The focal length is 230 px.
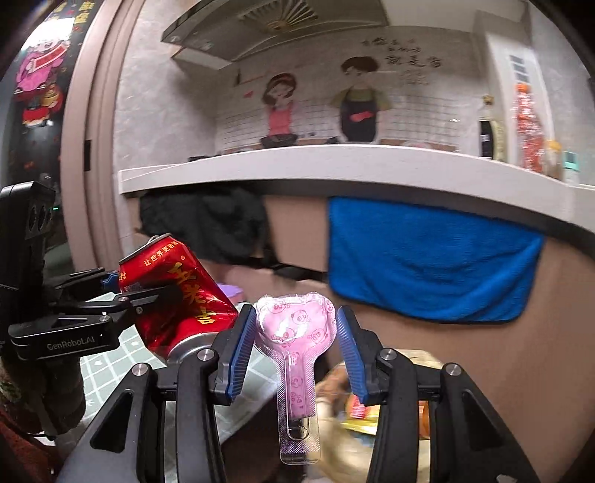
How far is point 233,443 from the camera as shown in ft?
0.684

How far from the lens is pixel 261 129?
1.019 meters

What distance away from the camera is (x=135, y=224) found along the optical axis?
802 mm

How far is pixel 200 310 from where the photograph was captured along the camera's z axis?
6.93 inches

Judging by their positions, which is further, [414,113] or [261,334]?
[414,113]

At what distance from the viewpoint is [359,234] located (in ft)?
1.098

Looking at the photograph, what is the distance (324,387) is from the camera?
287 mm

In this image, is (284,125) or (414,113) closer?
(414,113)

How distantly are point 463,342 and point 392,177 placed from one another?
300mm

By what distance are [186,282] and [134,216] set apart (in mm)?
904

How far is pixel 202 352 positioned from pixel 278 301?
64 millimetres

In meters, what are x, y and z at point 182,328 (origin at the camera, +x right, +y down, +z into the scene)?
(-0.093, 0.063, 0.162)

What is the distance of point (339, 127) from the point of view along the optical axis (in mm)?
835

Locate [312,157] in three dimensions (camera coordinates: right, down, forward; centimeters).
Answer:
(2.4, -14.2, 32.5)

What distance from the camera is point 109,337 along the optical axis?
8.8 cm

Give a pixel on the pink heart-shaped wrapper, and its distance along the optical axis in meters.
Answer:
(293, 327), 0.126 meters

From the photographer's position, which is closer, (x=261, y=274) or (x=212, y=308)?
(x=212, y=308)

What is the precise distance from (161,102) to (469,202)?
49.90 inches
